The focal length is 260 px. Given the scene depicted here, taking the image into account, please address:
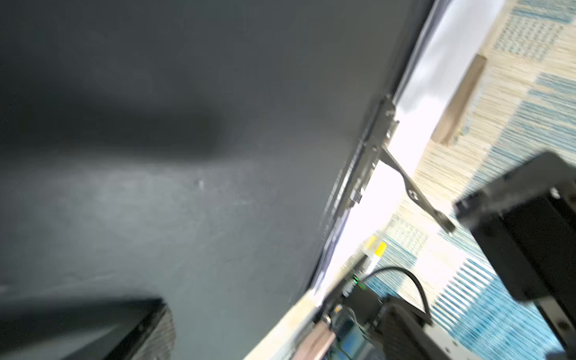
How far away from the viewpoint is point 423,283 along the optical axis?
74.0cm

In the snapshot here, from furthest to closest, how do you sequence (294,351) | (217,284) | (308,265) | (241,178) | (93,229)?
(294,351)
(308,265)
(217,284)
(241,178)
(93,229)

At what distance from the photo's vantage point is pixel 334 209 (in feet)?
0.644

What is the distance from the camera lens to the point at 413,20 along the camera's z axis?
132 mm

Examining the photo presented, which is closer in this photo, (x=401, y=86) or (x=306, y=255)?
(x=401, y=86)

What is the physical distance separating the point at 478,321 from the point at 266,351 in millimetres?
666

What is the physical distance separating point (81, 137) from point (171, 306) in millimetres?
73

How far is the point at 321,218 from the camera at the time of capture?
0.604 feet

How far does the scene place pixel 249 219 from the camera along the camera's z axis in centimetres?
11.1

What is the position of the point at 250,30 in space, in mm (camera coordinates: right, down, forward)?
(-9, -34, 63)

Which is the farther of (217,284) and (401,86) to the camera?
(401,86)

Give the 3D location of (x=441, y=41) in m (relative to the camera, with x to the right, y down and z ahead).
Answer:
(0.104, -0.088, 0.176)

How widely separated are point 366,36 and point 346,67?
1.4 centimetres

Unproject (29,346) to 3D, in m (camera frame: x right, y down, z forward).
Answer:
(-0.062, 0.037, 0.064)

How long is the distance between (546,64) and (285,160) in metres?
0.735

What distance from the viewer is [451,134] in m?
0.428

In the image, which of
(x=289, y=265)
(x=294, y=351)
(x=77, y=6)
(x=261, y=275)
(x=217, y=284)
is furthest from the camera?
(x=294, y=351)

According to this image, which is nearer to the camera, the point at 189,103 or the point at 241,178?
the point at 189,103

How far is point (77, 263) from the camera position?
2.47 inches

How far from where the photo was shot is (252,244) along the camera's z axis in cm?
12.3

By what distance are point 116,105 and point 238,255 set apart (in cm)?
8.3

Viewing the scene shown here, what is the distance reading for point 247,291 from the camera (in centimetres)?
14.7

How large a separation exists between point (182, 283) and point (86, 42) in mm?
80
